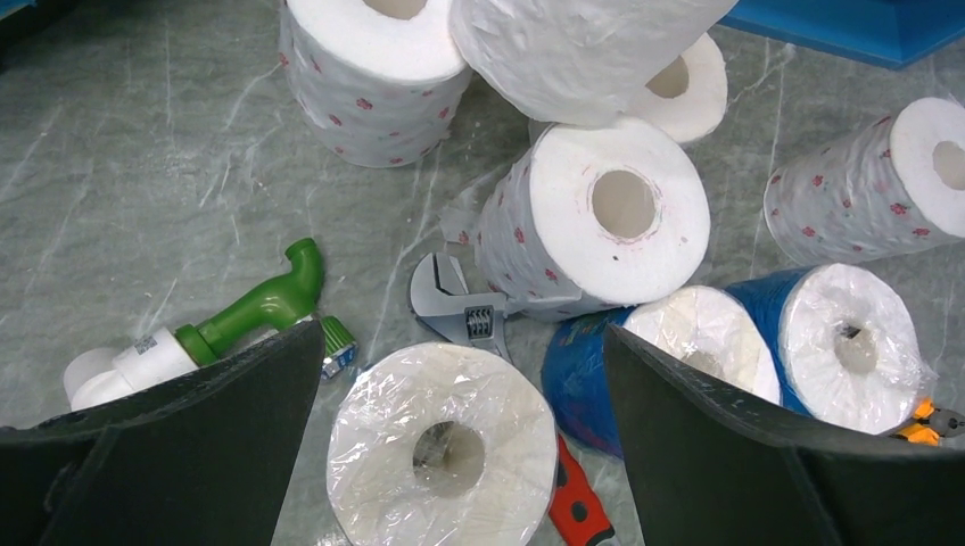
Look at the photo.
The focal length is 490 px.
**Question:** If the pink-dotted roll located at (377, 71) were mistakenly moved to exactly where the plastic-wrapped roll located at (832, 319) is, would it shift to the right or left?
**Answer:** Right.

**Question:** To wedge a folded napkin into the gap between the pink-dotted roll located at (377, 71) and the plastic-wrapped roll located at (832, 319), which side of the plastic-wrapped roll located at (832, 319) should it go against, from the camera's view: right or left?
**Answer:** Left.

